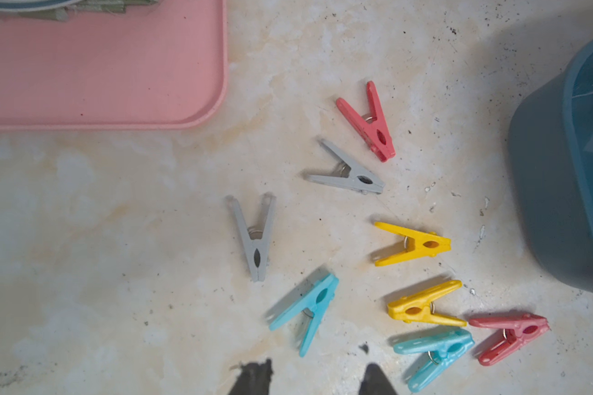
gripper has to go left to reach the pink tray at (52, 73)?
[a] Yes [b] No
[a]
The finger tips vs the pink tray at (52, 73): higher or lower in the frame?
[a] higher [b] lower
[b]
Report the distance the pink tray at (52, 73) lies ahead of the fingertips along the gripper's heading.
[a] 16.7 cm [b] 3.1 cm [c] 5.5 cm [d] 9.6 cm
[a]
